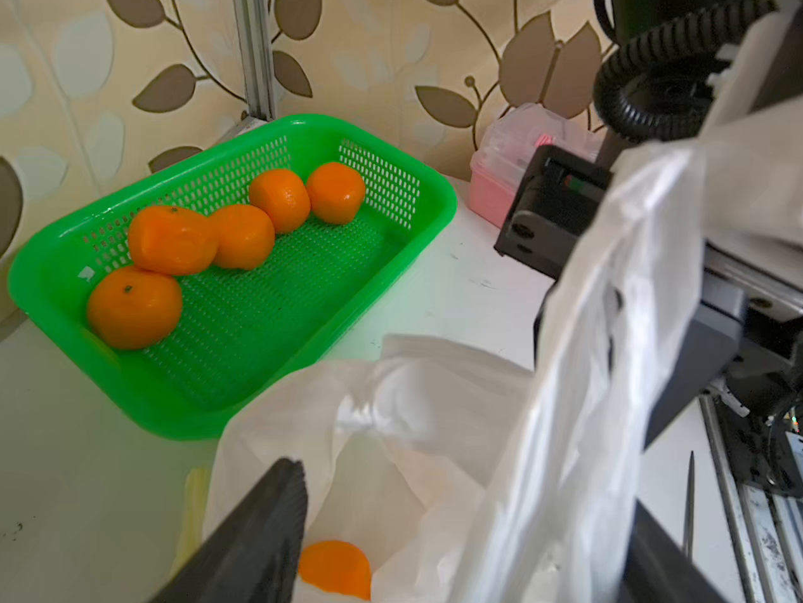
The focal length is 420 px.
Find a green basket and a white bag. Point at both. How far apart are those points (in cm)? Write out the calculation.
Green basket: pixel (261, 322), depth: about 45.3 cm
White bag: pixel (515, 478), depth: about 8.1 cm
Difference in the image plane: about 21.2 cm
Depth difference = 45.3 - 8.1 = 37.2 cm
Distance = sqrt(difference in the image plane^2 + depth difference^2) = sqrt(21.2^2 + 37.2^2) = 42.8 cm
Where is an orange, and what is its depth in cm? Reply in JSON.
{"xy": [134, 306], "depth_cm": 38.4}
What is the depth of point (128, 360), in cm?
39.3
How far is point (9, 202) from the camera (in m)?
0.41
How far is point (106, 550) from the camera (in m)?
0.31
